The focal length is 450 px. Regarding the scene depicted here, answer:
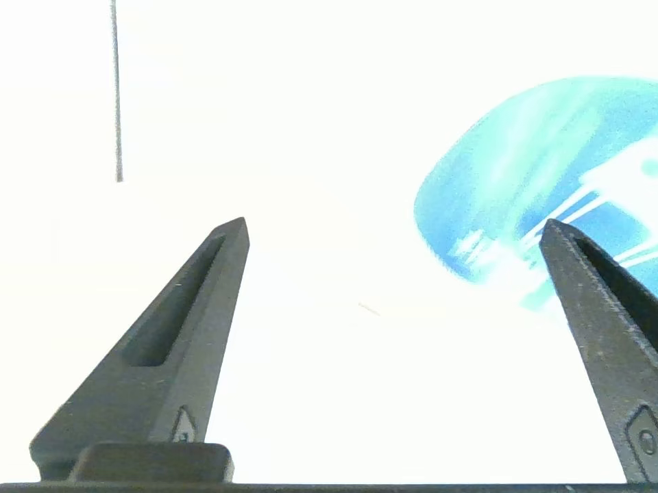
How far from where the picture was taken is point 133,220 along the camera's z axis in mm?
179

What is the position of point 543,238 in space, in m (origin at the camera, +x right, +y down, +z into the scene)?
(0.058, -0.002, 0.118)

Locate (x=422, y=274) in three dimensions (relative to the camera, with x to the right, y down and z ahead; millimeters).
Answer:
(34, 10, 159)

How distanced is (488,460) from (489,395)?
0.081 metres

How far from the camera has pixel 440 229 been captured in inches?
5.40

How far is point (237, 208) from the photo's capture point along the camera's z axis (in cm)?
16.3

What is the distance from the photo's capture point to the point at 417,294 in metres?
0.171

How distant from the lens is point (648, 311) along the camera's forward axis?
8.4 centimetres

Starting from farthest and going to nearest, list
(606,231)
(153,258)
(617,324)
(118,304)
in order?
(118,304) > (153,258) > (606,231) > (617,324)

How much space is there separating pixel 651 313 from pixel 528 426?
0.484 ft

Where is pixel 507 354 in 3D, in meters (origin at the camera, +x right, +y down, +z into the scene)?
(0.077, 0.047, 0.187)

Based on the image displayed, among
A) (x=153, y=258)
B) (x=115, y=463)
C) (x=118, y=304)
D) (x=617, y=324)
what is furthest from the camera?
(x=118, y=304)

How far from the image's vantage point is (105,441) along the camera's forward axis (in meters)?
0.062

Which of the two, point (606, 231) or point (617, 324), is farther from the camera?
point (606, 231)

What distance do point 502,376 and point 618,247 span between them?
0.107m

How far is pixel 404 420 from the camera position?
240mm

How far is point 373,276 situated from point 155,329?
102mm

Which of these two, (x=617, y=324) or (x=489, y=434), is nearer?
(x=617, y=324)

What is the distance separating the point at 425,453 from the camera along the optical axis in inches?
10.50

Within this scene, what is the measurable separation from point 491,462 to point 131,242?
226 millimetres

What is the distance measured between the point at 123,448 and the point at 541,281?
0.408 feet

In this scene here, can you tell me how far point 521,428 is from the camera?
211 mm

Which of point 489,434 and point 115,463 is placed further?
point 489,434
